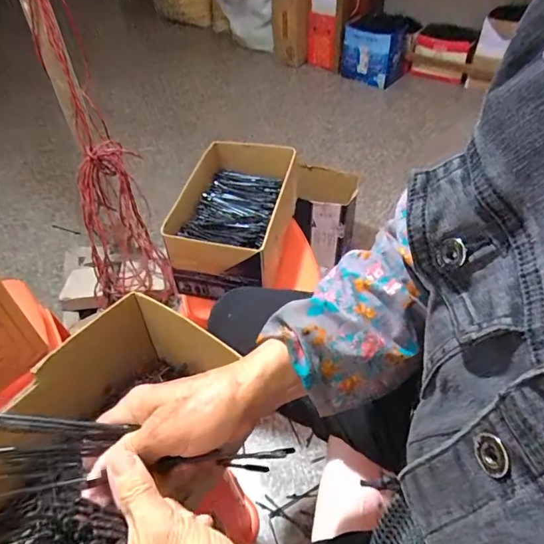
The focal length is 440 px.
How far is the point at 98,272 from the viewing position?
3.493 feet

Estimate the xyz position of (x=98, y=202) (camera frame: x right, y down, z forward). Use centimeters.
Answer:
(-39.8, -15.9, 99.4)

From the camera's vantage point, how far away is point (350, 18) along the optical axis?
2.024 m

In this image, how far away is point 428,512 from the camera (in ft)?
0.667

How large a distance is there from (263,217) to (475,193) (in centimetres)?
58.3

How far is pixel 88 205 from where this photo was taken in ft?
3.188

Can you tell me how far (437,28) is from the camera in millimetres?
1844

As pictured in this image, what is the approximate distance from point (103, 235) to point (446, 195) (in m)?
0.995

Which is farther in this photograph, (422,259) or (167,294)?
(167,294)

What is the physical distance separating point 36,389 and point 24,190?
1140 mm

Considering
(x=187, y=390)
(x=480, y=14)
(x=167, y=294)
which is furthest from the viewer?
(x=480, y=14)

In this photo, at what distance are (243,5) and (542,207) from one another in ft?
6.984

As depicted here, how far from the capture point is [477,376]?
20.7 cm

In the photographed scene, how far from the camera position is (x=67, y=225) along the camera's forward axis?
134.2 cm

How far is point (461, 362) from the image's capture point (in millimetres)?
216

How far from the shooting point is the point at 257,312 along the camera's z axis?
529mm

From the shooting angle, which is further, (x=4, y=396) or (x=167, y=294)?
(x=167, y=294)

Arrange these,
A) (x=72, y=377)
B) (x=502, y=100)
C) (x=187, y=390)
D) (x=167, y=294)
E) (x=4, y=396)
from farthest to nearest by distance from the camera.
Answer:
1. (x=167, y=294)
2. (x=4, y=396)
3. (x=72, y=377)
4. (x=187, y=390)
5. (x=502, y=100)

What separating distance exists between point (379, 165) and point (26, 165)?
117.1 cm

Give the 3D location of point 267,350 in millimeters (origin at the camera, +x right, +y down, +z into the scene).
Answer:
(-4, 57, 322)

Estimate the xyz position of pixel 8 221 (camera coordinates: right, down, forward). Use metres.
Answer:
(-0.837, -0.159, 1.369)

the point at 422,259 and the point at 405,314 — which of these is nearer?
the point at 422,259

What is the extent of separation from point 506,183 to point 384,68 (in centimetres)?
194.0
